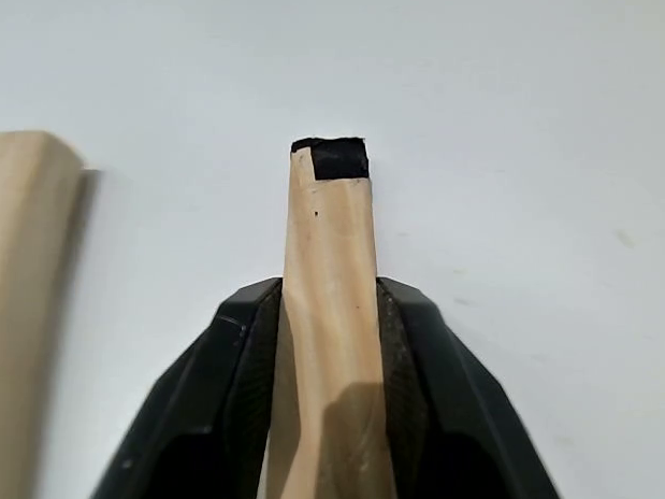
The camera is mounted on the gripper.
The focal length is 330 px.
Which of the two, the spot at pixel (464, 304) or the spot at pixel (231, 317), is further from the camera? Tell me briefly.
The spot at pixel (464, 304), it's more distant.

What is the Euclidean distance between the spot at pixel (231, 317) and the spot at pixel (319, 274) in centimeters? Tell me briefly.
Roughly 3.1 cm.

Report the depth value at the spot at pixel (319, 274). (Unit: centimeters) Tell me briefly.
The camera is 9.5 cm from the spot at pixel (319, 274).

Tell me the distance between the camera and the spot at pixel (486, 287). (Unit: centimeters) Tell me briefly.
10.7 cm or so.

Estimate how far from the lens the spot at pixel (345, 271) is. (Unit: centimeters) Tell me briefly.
I'd estimate 9.4 cm.

